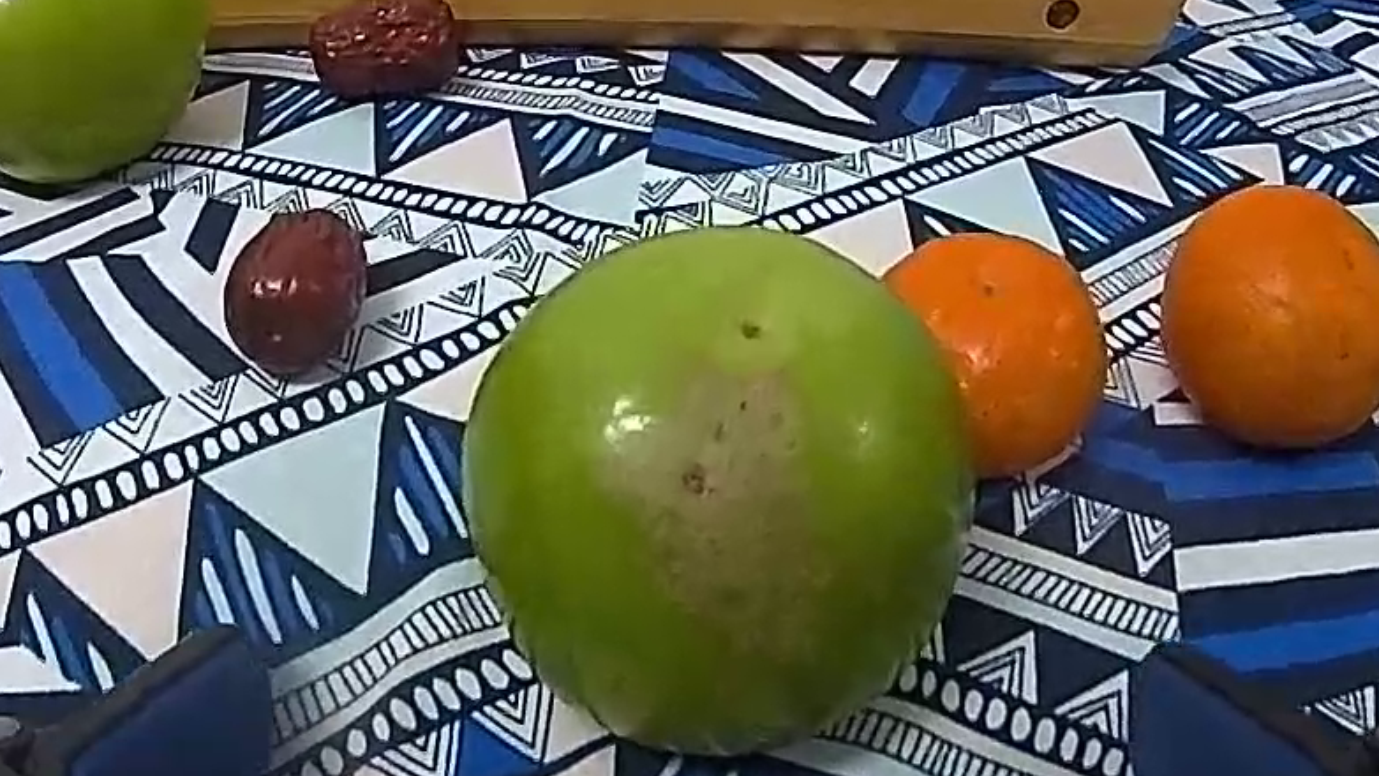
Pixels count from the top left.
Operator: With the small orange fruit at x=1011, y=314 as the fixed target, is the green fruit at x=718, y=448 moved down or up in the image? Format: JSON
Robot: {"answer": "up"}
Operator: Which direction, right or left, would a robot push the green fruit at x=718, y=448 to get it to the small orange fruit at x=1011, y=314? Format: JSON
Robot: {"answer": "right"}
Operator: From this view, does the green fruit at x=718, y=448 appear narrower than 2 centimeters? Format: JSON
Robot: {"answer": false}
